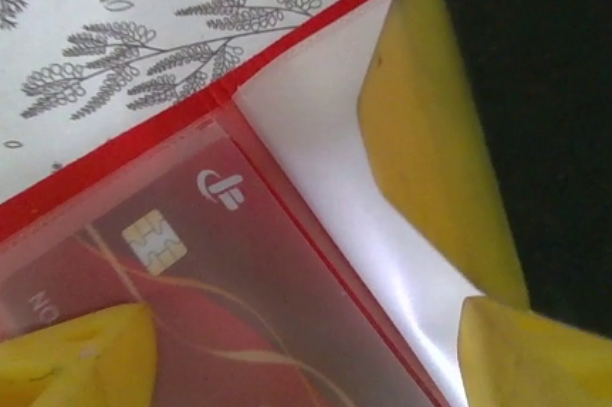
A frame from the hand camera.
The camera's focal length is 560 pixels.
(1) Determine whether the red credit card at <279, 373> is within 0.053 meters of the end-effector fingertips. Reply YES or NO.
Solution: YES
